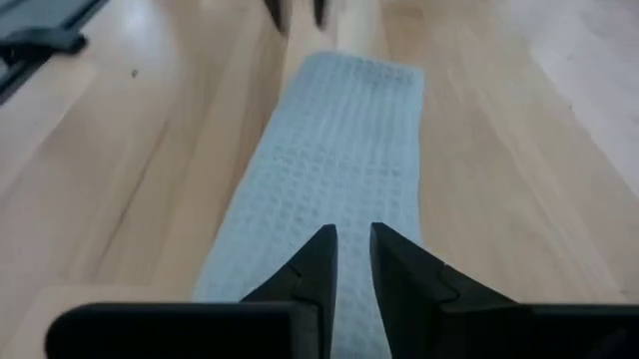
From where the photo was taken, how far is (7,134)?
200mm

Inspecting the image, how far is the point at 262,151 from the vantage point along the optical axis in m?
0.205

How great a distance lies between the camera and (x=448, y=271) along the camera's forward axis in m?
0.070

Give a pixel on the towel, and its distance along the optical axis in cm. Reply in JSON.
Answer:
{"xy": [343, 140], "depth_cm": 21.6}

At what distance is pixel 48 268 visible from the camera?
0.491 feet

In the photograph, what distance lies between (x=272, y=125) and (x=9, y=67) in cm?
20.9

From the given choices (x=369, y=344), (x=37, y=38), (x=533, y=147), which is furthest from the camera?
(x=37, y=38)

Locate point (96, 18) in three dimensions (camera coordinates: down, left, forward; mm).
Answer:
(-150, 208, 296)

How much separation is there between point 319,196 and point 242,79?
0.127 meters

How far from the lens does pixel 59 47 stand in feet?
0.829

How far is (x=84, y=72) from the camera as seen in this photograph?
0.803ft

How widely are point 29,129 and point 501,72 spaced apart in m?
0.363

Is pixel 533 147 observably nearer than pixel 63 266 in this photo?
No

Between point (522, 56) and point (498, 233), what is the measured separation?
0.219m

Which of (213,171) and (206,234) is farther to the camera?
(213,171)

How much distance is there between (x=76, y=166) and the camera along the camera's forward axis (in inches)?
7.40

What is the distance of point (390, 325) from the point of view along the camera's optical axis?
0.085 meters

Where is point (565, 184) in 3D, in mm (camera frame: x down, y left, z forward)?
(3, -157, 206)
